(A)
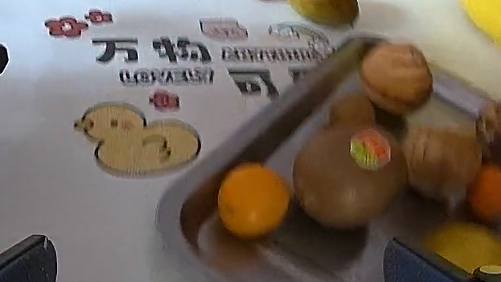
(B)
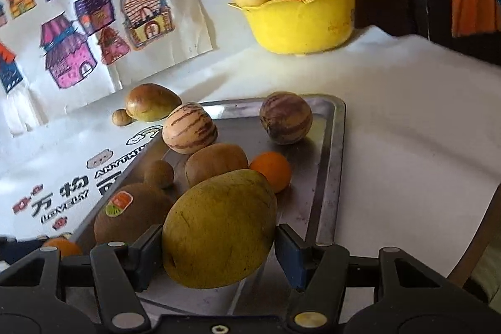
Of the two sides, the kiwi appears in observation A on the right.
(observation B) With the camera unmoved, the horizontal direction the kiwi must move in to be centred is right.
